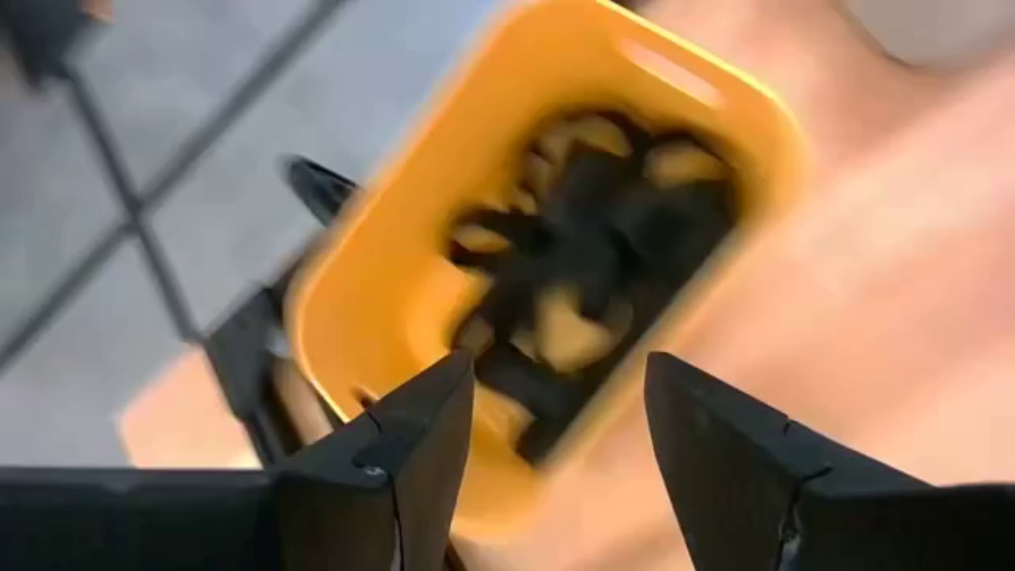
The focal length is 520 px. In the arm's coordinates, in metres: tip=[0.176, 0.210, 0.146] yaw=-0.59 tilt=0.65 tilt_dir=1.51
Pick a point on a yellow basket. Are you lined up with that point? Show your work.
Yellow basket: at (573, 56)
Going straight down, the gripper lands at: (648, 389)
Gap right in the picture ≈ -0.017 m
Gap up in the picture ≈ 0.148 m
Picture right, in the arm's axes = (cos(yaw), sin(yaw)) = (cos(-0.59), sin(-0.59)) = (0.831, -0.556)
Picture up, in the arm's axes = (-sin(yaw), cos(yaw)) = (0.556, 0.831)
Move = gap right · picture right + gap up · picture up = -0.017 · (0.831, -0.556) + 0.148 · (0.556, 0.831) = (0.068, 0.132) m
New position = tip + move = (0.176, 0.210) + (0.068, 0.132) = (0.244, 0.342) m
Distance to move = √(0.068² + 0.132²) = 0.148 m
Lined up (within 0.02 m)? 0.148 ≥ 0.02, so no
